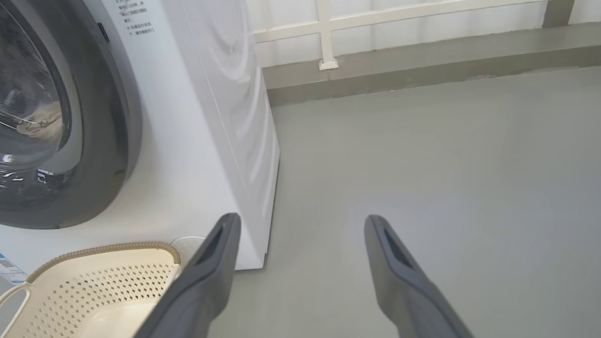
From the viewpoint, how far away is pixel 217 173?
454 millimetres

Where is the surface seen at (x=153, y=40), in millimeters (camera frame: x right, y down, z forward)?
(-161, -141, 342)

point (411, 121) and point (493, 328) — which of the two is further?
point (411, 121)

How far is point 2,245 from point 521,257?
953 millimetres

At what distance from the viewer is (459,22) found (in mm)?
1237

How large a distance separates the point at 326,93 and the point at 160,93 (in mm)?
896

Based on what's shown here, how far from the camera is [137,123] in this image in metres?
0.387

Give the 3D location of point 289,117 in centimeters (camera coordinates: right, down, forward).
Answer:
(-3.9, -18.7, 115.3)

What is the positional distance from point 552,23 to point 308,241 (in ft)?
4.425

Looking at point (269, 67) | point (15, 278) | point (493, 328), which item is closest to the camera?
point (493, 328)

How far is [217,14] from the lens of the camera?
0.472 meters

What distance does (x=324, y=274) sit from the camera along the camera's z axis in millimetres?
587

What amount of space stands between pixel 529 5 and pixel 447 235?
3.694ft

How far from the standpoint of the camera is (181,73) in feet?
1.197

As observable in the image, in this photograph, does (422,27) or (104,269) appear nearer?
(104,269)

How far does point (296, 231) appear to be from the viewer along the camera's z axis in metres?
0.691

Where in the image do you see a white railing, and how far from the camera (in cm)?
[459,3], 110.3 cm

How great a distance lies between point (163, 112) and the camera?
0.395 m
